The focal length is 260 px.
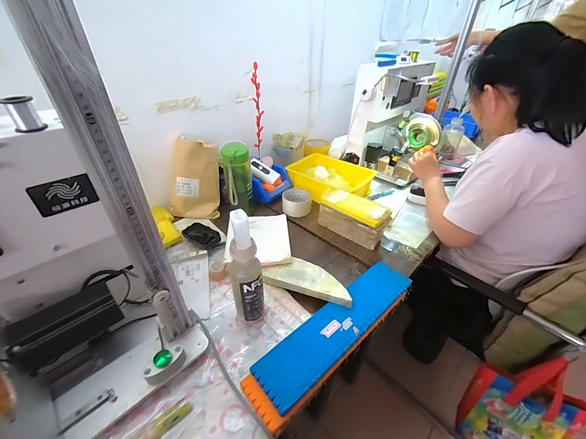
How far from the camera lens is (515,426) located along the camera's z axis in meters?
0.631

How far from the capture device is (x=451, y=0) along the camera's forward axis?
139.8cm

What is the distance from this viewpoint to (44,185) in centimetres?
30.2

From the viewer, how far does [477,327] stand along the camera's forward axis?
702 millimetres

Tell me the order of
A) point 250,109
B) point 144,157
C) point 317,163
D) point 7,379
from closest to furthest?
1. point 7,379
2. point 144,157
3. point 250,109
4. point 317,163

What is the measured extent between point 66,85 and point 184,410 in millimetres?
412

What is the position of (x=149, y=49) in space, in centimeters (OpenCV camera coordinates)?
(-30.7, -36.4, 55.9)

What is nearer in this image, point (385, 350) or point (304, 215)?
point (304, 215)

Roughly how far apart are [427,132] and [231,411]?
0.876m

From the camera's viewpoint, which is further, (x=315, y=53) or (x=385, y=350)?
(x=385, y=350)

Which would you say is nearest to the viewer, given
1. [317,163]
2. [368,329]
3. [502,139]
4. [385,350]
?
[368,329]

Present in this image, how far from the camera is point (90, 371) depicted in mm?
392

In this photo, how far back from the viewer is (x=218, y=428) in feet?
1.173

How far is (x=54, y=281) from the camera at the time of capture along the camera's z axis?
14.72 inches

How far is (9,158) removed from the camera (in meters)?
0.277

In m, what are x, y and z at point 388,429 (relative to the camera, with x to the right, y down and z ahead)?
(0.341, 0.750, 0.933)

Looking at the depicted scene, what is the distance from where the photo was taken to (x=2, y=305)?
0.342 metres

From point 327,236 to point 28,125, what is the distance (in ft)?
1.833

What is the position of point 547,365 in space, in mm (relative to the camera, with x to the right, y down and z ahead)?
(571, 328, 586)

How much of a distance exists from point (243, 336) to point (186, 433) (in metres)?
0.149

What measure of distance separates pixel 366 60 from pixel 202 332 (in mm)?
1171

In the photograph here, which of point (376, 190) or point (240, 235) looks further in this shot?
point (376, 190)

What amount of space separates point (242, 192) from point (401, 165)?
0.556m
